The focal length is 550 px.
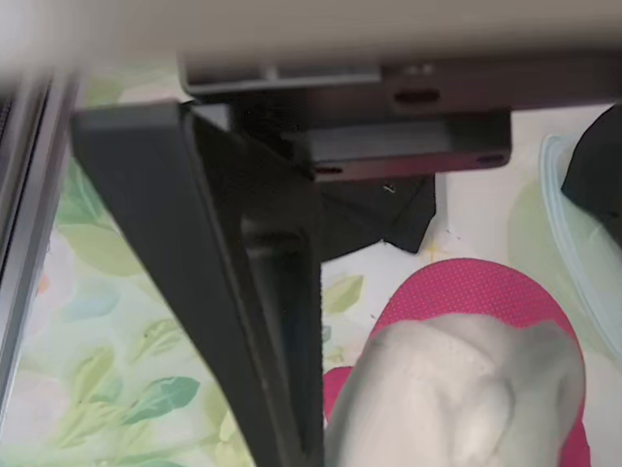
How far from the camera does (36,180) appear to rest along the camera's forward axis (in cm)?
45.2

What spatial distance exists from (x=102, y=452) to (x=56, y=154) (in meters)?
0.210

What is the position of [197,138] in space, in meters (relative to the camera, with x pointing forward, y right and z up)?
(0.086, -0.014, 0.011)

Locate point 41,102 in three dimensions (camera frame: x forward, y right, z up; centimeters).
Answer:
(48.7, -18.6, 8.2)

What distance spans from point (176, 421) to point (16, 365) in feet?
0.324

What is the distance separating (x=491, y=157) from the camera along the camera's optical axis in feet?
0.380

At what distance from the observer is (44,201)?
443 mm

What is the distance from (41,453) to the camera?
0.354 meters

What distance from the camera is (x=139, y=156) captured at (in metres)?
0.087

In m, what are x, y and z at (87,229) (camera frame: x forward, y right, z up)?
(0.434, -0.145, -0.003)

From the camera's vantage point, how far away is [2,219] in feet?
1.425

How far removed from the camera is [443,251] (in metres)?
0.447

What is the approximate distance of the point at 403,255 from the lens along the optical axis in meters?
0.440

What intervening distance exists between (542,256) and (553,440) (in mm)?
401

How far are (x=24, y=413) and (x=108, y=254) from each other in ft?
0.359

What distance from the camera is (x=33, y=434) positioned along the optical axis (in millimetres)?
360
